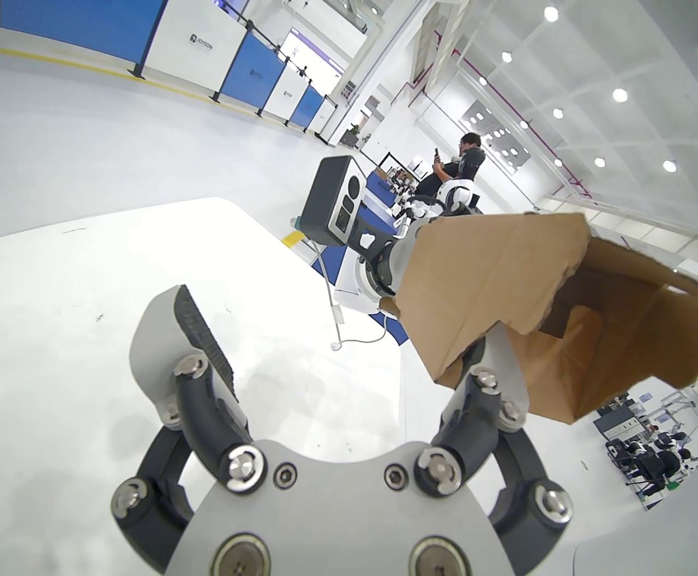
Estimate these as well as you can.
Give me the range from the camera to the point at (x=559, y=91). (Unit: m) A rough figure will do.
4.2 meters
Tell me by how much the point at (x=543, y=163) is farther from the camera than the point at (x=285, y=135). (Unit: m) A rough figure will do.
1.0 meters
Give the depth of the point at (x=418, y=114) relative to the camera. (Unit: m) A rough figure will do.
6.0 meters
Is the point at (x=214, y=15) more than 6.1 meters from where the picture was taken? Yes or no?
No
